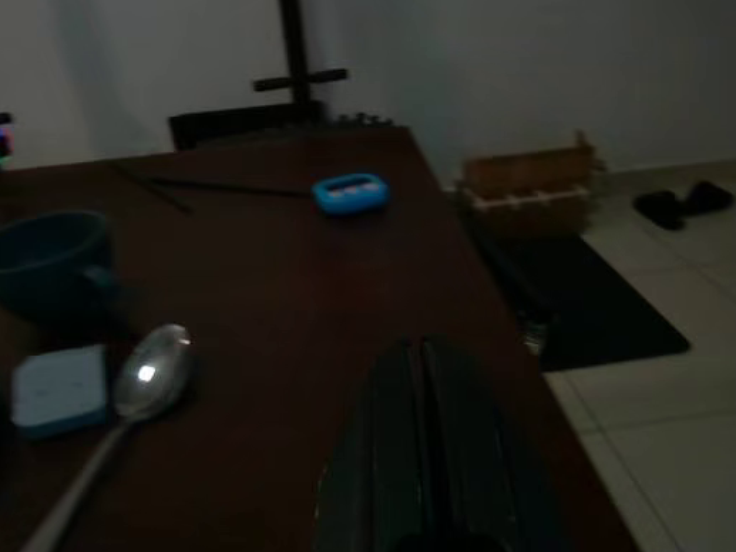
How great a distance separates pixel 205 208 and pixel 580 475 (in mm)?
446

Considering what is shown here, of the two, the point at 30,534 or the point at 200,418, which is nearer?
the point at 30,534

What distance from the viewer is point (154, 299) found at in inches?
17.31

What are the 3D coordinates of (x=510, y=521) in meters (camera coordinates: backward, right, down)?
(-0.067, 0.017, 0.029)

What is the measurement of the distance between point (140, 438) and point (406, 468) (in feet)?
0.934

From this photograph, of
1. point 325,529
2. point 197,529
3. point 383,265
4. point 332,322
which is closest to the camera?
point 325,529

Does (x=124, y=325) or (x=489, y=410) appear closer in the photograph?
(x=489, y=410)

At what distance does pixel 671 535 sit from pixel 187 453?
2.995 ft

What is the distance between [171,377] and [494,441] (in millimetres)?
291

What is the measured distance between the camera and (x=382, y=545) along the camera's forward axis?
0.063 m

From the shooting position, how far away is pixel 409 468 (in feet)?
0.234

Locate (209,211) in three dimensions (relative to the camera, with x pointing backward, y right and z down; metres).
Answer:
(-0.581, -0.160, -0.066)

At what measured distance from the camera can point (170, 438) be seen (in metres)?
0.313

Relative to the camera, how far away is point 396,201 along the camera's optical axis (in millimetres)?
565

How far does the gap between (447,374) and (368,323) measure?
12.01 inches

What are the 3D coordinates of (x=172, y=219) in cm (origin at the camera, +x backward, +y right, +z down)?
(-57.0, -19.5, -5.6)

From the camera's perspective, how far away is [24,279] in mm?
364

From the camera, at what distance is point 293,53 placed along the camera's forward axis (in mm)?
1457

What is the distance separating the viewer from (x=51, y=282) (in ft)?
1.217

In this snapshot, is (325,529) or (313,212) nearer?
(325,529)

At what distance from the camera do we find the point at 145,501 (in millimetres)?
278

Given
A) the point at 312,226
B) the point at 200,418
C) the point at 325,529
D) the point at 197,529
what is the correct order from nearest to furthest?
the point at 325,529 < the point at 197,529 < the point at 200,418 < the point at 312,226

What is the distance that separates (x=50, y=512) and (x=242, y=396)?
11.2 cm
